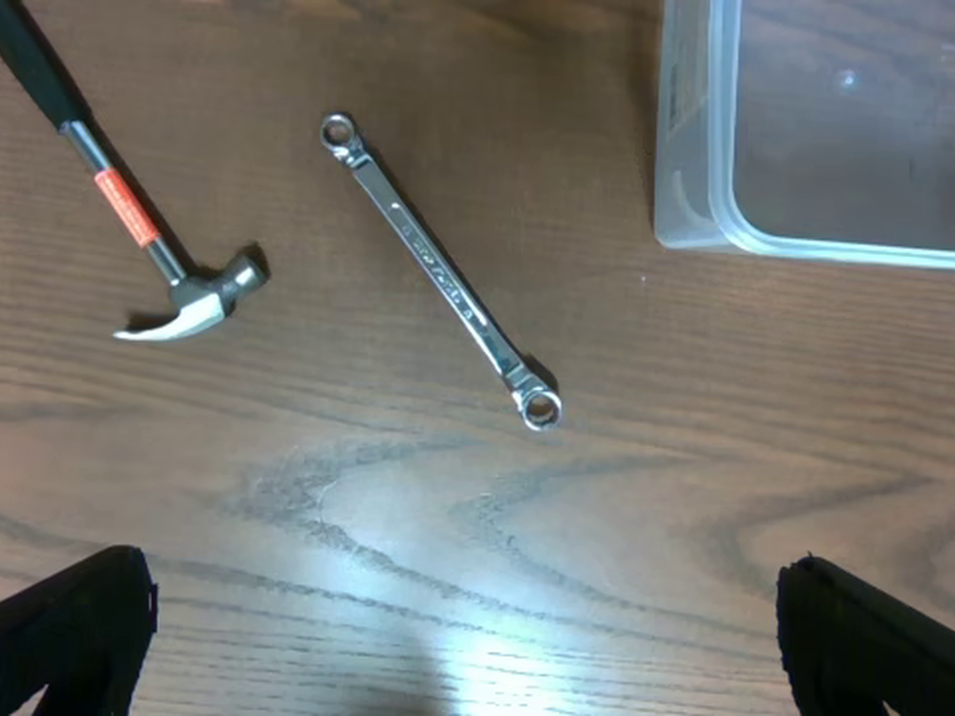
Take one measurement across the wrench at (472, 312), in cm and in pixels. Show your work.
Physical span ~ 17.0 cm
Opposite edges: (329, 115), (554, 426)
Span in pixels = sqrt((554 - 329)**2 + (426 - 115)**2) = 384 px
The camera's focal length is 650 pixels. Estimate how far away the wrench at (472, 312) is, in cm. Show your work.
Distance from the camera = focal length * physical span / span in pixels = 650 * 17.0 / 384 = 28.8 cm
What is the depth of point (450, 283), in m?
0.287
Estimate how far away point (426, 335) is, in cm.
29.1
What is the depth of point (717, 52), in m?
0.195
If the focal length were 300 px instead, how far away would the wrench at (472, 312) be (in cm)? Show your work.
Distance from the camera = focal length * physical span / span in pixels = 300 * 17.0 / 384 = 13.3 cm
